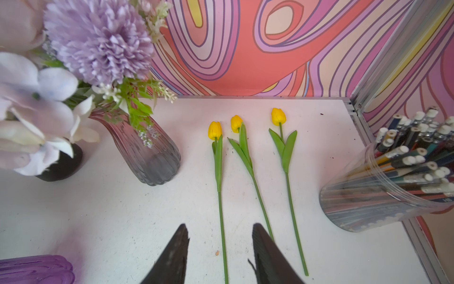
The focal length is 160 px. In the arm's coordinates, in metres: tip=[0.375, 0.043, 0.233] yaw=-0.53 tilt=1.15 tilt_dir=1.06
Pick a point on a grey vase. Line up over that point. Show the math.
Grey vase: pixel (153, 163)
Where the gripper would land: (227, 262)
Error right in the image: about -0.138 m
Error up in the image: about 0.142 m
Image right, in the arm's axes = (cos(yaw), sin(yaw)) = (cos(-0.53), sin(-0.53)) = (0.863, -0.506)
Image up, in the arm's axes = (-sin(yaw), cos(yaw)) = (0.506, 0.863)
Move = error right * image right + error up * image up = -0.138 * (0.863, -0.506) + 0.142 * (0.506, 0.863) = (-0.047, 0.192) m
Target = tip + move = (0.375, 0.043) + (-0.047, 0.192) = (0.328, 0.235) m
Length of the move = sqrt((-0.047)^2 + 0.192^2) = 0.198 m
Already lined up (within 0.02 m)? 0.198 >= 0.02, so no
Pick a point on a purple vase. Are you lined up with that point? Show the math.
Purple vase: pixel (43, 269)
Where the gripper would land: (227, 262)
Error right in the image: about -0.279 m
Error up in the image: about -0.012 m
Image right, in the arm's axes = (cos(yaw), sin(yaw)) = (cos(-0.53), sin(-0.53)) = (0.863, -0.506)
Image up, in the arm's axes = (-sin(yaw), cos(yaw)) = (0.506, 0.863)
Move = error right * image right + error up * image up = -0.279 * (0.863, -0.506) + (-0.012) * (0.506, 0.863) = (-0.247, 0.131) m
Target = tip + move = (0.375, 0.043) + (-0.247, 0.131) = (0.128, 0.174) m
Length of the move = sqrt((-0.247)^2 + 0.131^2) = 0.280 m
Lined up (within 0.02 m)? 0.280 >= 0.02, so no
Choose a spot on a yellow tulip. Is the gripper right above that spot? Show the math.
Yellow tulip: pixel (215, 129)
Where the gripper would land: (227, 262)
Error right in the image: about -0.024 m
Error up in the image: about 0.255 m
Image right, in the arm's axes = (cos(yaw), sin(yaw)) = (cos(-0.53), sin(-0.53)) = (0.863, -0.506)
Image up, in the arm's axes = (-sin(yaw), cos(yaw)) = (0.506, 0.863)
Move = error right * image right + error up * image up = -0.024 * (0.863, -0.506) + 0.255 * (0.506, 0.863) = (0.108, 0.232) m
Target = tip + move = (0.375, 0.043) + (0.108, 0.232) = (0.483, 0.275) m
Length of the move = sqrt(0.108^2 + 0.232^2) = 0.256 m
Lined up (within 0.02 m)? 0.256 >= 0.02, so no
